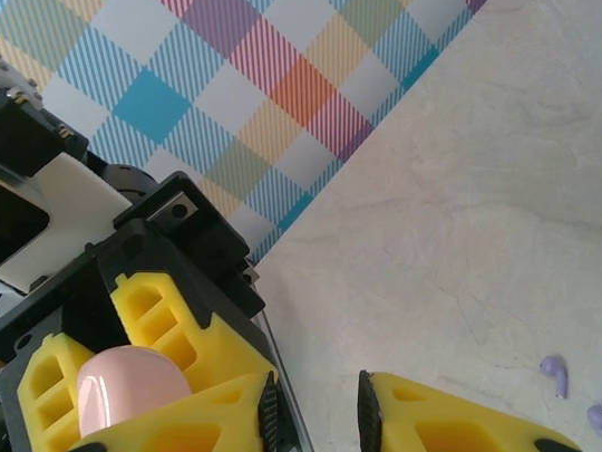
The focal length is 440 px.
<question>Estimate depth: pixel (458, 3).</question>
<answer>The camera sees pixel (458, 3) at a depth of 76.2 cm.</answer>
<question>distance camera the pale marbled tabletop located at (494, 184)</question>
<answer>From the lens, the pale marbled tabletop located at (494, 184) is about 49.9 cm away.</answer>
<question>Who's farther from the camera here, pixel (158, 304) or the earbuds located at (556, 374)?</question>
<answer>Of pixel (158, 304) and the earbuds located at (556, 374), the more remote from the camera is the earbuds located at (556, 374).</answer>
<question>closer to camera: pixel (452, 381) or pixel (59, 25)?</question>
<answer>Of pixel (452, 381) and pixel (59, 25), the lower depth value goes to pixel (452, 381).</answer>
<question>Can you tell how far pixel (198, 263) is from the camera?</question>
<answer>The range from the camera to pixel (198, 263) is 17.8 cm.</answer>
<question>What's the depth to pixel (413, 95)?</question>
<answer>Looking through the camera, pixel (413, 95) is about 71.9 cm away.</answer>
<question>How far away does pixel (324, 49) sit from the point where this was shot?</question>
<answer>Pixel (324, 49) is at a depth of 72.7 cm.</answer>
